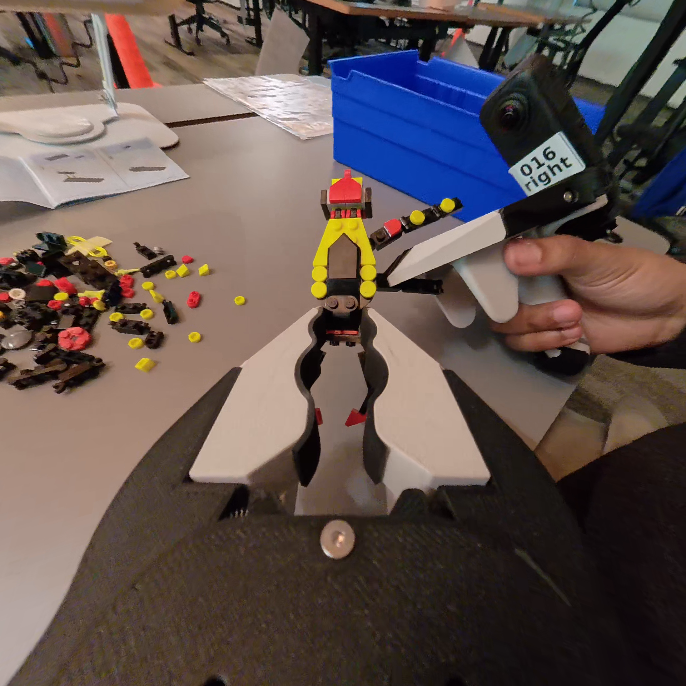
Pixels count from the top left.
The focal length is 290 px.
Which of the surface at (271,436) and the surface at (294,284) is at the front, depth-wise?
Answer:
The surface at (271,436)
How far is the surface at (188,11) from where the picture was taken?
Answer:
About 373.5 cm
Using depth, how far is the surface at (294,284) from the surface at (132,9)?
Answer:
About 32.1 cm
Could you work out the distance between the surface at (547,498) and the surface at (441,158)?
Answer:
About 36.0 cm
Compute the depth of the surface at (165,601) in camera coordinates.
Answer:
About 4.3 cm
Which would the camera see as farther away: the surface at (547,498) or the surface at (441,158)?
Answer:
The surface at (441,158)
